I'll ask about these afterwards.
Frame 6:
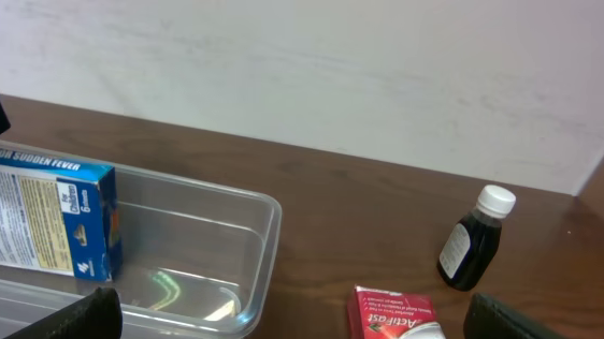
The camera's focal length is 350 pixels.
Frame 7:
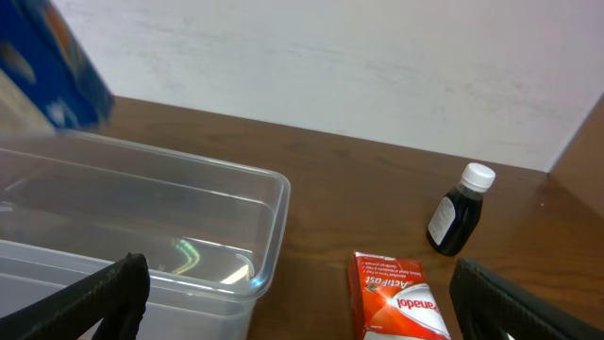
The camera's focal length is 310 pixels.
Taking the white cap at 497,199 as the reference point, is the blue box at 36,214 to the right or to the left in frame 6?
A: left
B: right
A
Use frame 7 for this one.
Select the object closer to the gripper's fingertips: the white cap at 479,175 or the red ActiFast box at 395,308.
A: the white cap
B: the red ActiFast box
B
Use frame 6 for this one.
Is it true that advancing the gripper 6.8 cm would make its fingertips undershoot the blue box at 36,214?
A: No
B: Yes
B
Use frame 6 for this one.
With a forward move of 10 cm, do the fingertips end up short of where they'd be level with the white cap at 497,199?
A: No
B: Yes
B
